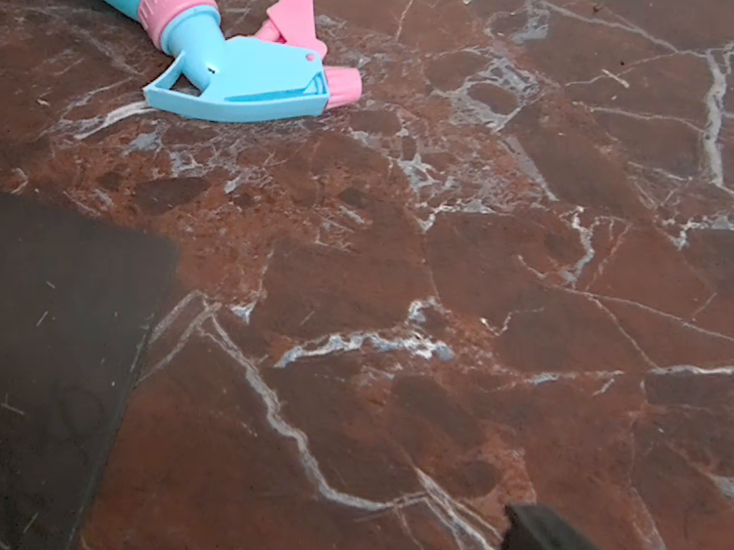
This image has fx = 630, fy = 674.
(1) What distance is there between the point at (535, 395) and the point at (380, 487) in millimeters?
Solution: around 57 millimeters
(2) What distance is there between the point at (206, 480) and the point at (409, 275) in millimeters?
Solution: around 93 millimeters
(3) What distance is there between the point at (387, 177) and the point at (442, 288) in millimeters?
Solution: around 46 millimeters
(4) what depth is the point at (409, 275) at
Give it in millimeters.
Solution: around 224 millimeters
(5) Of the two, the point at (380, 487) and the point at (442, 288), which one is farther back?
Solution: the point at (442, 288)
(6) How far off is the point at (387, 177) from whoever took this picture in millimeters?
Solution: around 245 millimeters
(7) the depth at the point at (206, 480) in millimeters?
Solution: around 173 millimeters
